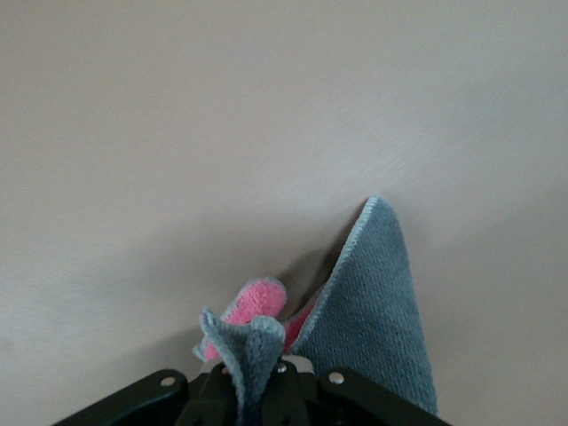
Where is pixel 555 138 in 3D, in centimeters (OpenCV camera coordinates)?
(14.4, -4.1, 18.2)

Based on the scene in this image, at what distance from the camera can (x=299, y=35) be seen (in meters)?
0.190

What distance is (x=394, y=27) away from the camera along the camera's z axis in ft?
0.614

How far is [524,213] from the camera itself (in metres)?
0.182

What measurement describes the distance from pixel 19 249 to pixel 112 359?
0.274 feet

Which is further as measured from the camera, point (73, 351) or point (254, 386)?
point (73, 351)

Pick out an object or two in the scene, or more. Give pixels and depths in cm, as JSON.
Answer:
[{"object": "cloth", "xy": [373, 311], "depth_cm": 16.4}]

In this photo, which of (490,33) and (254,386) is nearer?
(254,386)

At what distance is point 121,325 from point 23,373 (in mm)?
64

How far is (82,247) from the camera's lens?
194 mm

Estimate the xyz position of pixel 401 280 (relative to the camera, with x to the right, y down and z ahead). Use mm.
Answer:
(58, 33, 173)

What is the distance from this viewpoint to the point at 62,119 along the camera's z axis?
0.196m

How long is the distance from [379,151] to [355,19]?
0.074 meters

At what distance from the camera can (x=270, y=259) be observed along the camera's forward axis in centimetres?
18.9

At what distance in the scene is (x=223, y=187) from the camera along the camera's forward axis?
191 mm

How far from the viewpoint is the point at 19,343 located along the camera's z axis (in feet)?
0.641

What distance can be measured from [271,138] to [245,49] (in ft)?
0.172
